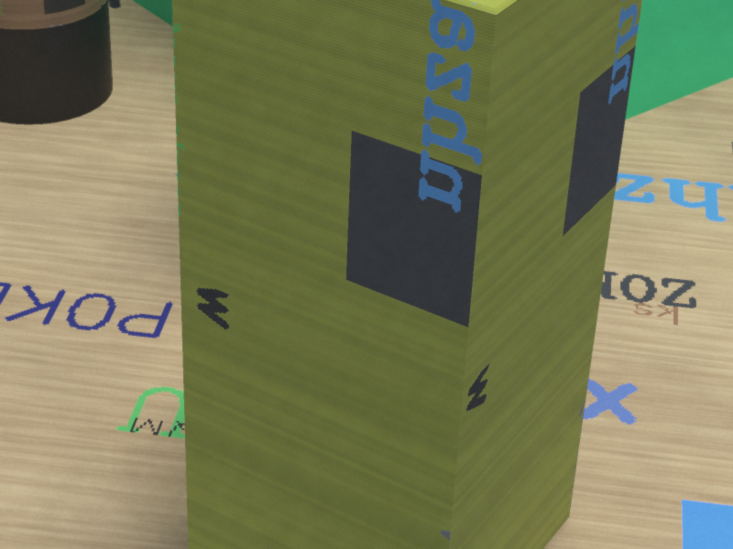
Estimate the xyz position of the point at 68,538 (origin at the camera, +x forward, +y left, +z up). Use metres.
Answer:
(0.449, 0.080, -0.071)

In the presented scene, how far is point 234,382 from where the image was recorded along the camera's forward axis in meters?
0.40

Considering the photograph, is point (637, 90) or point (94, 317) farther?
point (637, 90)

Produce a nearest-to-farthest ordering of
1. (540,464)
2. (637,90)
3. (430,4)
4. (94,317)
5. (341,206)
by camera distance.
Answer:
(430,4) < (341,206) < (540,464) < (94,317) < (637,90)

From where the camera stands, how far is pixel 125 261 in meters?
0.56

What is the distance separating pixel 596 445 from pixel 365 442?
126 mm

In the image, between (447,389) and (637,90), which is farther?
(637,90)

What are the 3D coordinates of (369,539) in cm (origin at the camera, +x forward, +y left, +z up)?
(40.1, -0.1, -6.4)

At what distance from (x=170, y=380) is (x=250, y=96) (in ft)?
0.57

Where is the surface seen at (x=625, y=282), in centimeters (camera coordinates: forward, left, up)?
(56.3, -8.7, -0.3)

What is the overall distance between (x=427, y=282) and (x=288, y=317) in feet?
0.14

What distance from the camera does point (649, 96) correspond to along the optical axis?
0.66m

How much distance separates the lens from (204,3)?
35.0cm

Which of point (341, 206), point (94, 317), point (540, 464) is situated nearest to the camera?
point (341, 206)

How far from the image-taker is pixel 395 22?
0.33 m

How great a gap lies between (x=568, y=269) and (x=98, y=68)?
0.987 ft

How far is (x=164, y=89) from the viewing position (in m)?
0.67

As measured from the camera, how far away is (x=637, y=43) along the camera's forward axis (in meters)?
0.64

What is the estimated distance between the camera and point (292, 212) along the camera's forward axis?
1.195 feet

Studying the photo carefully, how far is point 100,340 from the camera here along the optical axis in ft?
1.72

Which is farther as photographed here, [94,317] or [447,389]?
[94,317]

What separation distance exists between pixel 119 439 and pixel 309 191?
15.4 cm
